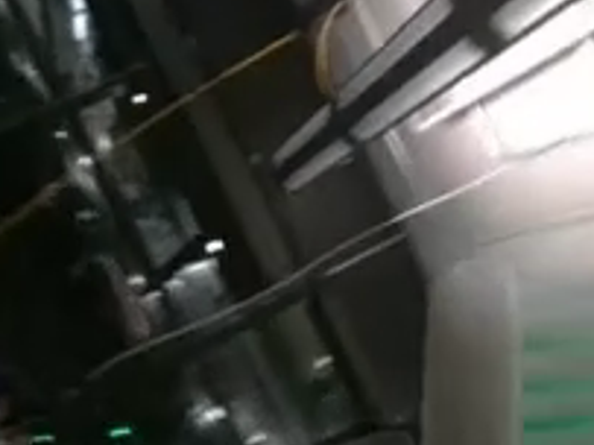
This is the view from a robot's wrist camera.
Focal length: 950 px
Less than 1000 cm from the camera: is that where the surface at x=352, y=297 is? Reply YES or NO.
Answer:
YES
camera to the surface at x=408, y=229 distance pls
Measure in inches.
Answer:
About 205.4 in.
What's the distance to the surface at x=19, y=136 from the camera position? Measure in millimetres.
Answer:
Roughly 4527 mm.
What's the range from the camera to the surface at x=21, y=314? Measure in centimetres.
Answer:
438.5 cm or so.
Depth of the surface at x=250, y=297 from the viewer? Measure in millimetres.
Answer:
The camera is 4753 mm from the surface at x=250, y=297.
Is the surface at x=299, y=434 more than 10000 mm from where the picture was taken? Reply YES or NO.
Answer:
NO
